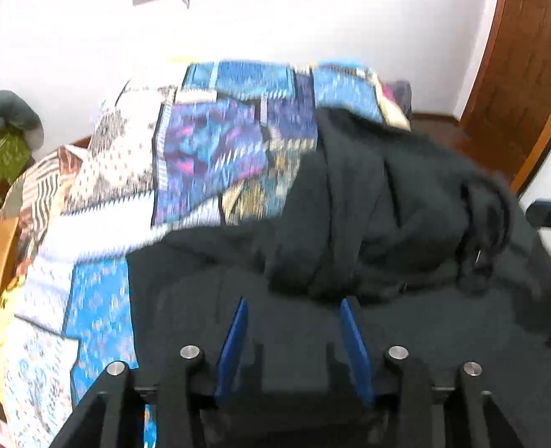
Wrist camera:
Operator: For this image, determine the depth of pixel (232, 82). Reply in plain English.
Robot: Estimated at 0.529 meters.
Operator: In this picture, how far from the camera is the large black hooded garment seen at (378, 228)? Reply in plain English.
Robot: Its depth is about 0.166 meters.
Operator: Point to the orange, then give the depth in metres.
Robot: I don't see an orange.
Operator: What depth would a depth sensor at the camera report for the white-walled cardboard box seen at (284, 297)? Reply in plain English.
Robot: I can't spot any white-walled cardboard box.
